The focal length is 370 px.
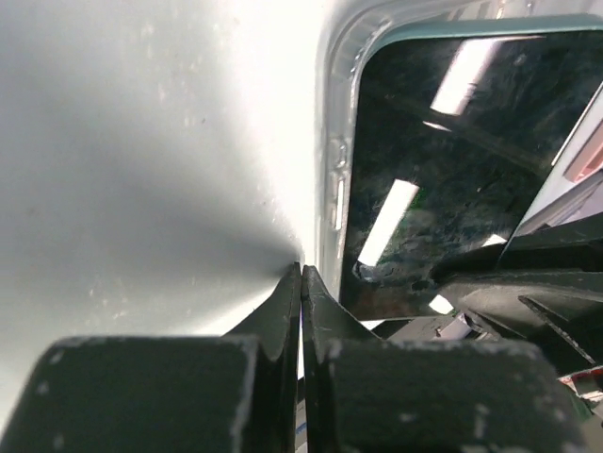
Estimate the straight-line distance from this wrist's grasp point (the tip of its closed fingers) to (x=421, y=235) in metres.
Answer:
0.052

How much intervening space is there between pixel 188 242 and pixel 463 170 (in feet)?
0.319

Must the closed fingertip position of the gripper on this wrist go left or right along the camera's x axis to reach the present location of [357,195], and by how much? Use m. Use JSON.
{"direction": "right", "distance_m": 0.020}

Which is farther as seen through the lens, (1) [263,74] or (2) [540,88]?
(2) [540,88]

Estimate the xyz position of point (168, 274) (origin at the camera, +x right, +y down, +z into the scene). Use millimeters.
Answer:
(-39, 13, 105)

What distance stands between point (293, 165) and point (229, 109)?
29 millimetres

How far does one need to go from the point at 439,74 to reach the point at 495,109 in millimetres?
26

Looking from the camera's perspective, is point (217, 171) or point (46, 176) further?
point (217, 171)

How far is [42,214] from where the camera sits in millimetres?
72

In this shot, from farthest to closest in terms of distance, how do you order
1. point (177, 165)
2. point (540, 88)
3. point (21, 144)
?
point (540, 88) > point (177, 165) > point (21, 144)

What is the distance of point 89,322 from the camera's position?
9.7 centimetres

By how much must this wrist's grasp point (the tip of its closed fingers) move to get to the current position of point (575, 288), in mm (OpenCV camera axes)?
(115, 7, 2)

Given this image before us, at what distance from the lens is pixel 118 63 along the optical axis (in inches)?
2.54

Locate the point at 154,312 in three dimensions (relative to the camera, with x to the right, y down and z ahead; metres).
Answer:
(-0.045, 0.025, 0.111)

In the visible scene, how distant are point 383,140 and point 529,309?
4.51 inches

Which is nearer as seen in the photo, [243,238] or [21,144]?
[21,144]

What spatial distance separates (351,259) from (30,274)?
4.24 inches

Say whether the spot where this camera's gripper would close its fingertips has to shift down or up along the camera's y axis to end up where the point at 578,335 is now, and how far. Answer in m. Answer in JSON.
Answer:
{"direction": "down", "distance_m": 0.032}

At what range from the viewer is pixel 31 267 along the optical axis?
3.05 inches

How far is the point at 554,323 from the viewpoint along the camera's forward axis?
6.58 inches

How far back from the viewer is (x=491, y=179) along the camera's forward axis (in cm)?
13.7

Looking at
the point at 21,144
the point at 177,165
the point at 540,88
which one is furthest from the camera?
the point at 540,88

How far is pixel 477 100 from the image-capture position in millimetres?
113

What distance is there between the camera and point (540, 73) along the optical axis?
0.111 metres

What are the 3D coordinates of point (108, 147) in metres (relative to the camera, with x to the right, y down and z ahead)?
(-0.039, -0.016, 0.073)

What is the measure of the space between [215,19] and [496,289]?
149 millimetres

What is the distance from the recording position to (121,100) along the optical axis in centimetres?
6.9
